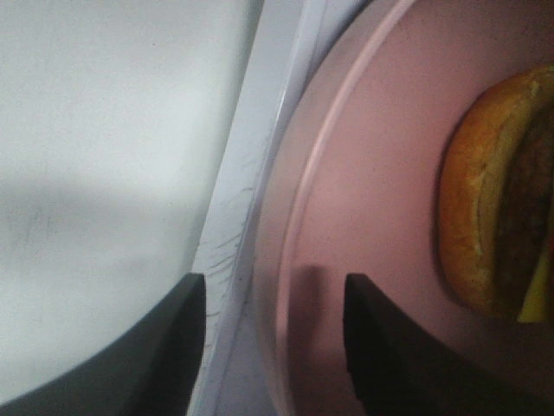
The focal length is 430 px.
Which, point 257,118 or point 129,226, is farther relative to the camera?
point 129,226

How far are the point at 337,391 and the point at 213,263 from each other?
0.062m

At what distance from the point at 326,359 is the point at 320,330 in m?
0.011

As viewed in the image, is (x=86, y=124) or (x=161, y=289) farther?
(x=161, y=289)

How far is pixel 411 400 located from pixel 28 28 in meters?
0.146

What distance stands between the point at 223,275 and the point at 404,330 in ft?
0.225

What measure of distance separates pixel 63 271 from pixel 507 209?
15.8 cm

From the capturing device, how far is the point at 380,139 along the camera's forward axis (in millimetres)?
152

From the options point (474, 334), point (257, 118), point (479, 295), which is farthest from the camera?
point (474, 334)

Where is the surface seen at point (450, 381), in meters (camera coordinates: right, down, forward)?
(0.028, 0.030, 0.070)

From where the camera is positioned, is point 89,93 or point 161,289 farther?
point 161,289

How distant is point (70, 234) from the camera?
153 mm

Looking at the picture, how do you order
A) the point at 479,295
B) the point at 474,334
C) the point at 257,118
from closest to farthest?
the point at 257,118 < the point at 479,295 < the point at 474,334

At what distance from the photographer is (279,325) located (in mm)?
105

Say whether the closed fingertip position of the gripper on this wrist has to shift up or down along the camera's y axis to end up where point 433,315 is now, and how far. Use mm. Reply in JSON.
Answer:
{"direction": "down", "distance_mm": 22}

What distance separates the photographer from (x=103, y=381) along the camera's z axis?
0.067 m

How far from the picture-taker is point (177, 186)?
0.561 feet

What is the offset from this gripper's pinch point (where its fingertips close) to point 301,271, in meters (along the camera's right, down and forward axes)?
(0.008, -0.005, 0.022)

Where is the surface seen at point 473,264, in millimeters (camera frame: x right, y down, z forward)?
(72, 27, 160)

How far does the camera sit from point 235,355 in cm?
14.7

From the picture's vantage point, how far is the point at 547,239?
0.462 ft

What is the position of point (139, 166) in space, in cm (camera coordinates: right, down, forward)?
(-5.1, -0.9, 16.2)

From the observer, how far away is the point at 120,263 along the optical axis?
164 mm

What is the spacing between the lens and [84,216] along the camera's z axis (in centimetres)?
15.4

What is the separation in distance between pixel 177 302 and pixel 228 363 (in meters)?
0.059

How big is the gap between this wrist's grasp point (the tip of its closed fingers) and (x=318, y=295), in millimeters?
31

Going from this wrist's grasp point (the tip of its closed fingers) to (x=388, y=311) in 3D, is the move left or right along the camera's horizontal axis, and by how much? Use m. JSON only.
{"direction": "right", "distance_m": 0.024}
